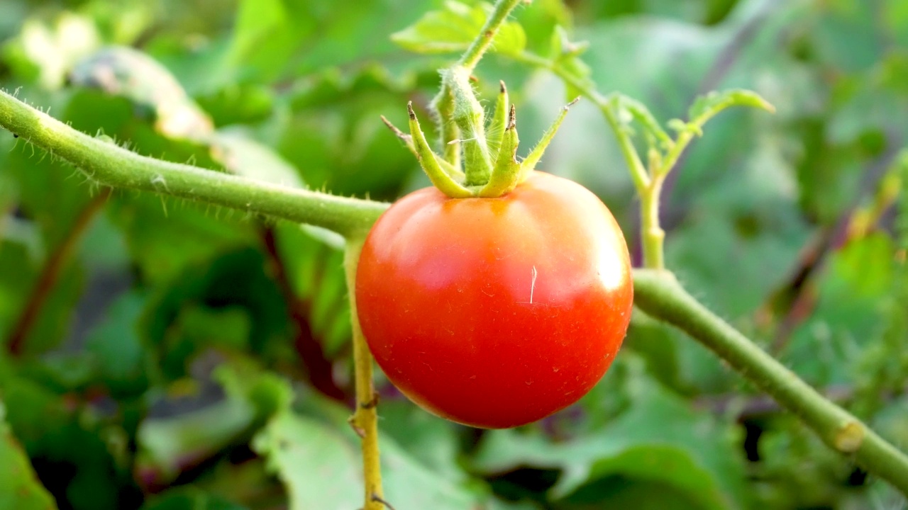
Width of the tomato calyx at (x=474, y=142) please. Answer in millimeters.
About 31 millimeters.

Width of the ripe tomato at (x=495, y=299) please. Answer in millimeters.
About 51 millimeters.

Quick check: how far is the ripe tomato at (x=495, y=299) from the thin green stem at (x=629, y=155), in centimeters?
About 6.4 centimeters, straight-line.

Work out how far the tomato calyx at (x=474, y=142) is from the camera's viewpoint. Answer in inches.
That's 9.5 inches.

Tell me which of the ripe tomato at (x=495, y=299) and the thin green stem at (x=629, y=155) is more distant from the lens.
The thin green stem.

